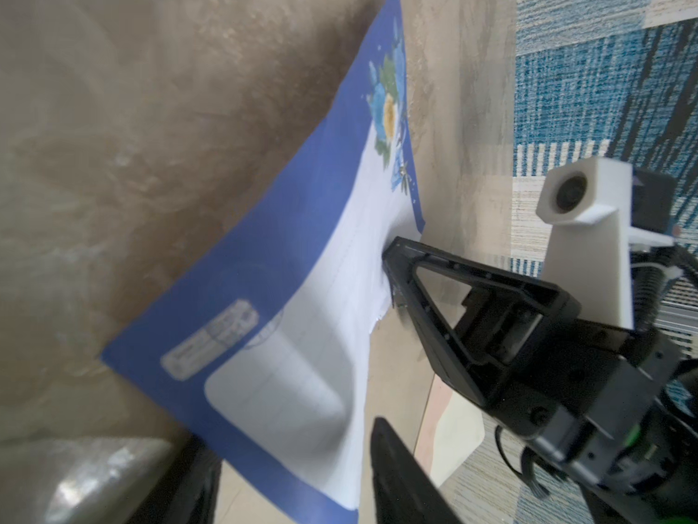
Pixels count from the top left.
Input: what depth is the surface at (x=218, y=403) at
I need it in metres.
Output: I'd say 0.082 m.
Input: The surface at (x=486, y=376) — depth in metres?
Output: 0.165 m or so.
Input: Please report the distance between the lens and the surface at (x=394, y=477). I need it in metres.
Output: 0.076 m from the camera.
